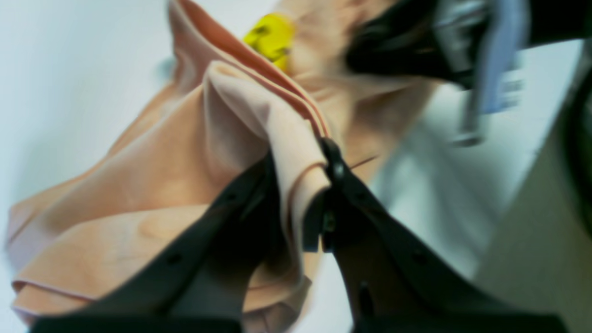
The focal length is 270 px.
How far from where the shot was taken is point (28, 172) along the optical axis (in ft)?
0.504

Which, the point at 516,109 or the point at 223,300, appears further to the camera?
the point at 516,109

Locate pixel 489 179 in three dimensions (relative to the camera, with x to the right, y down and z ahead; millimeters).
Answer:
(176, 12, 239)

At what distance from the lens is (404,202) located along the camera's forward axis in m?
0.214

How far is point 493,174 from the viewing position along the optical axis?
0.789 ft

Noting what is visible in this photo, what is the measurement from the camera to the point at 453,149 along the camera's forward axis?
0.772 feet

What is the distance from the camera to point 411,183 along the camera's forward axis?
0.219 meters

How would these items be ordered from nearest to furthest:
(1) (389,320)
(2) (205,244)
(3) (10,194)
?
(1) (389,320) < (2) (205,244) < (3) (10,194)

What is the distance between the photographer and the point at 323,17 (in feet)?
0.638

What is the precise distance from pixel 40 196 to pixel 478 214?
313 millimetres

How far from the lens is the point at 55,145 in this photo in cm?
15.9

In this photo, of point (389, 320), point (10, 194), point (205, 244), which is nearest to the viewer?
point (389, 320)

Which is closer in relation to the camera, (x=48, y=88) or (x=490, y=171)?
(x=48, y=88)

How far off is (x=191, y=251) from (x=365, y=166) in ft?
0.560

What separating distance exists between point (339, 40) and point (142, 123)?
0.146 meters

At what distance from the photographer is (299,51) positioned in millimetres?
192

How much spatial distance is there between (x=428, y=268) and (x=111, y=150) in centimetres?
18.0

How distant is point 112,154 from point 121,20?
3.67 inches

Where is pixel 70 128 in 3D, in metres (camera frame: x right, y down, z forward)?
(-0.136, -0.023, 0.163)

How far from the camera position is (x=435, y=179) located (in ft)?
0.739

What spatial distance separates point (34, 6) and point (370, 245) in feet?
0.808

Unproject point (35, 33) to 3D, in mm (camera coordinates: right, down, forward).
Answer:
(-164, -84, 169)

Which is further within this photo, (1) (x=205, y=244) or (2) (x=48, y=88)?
(2) (x=48, y=88)
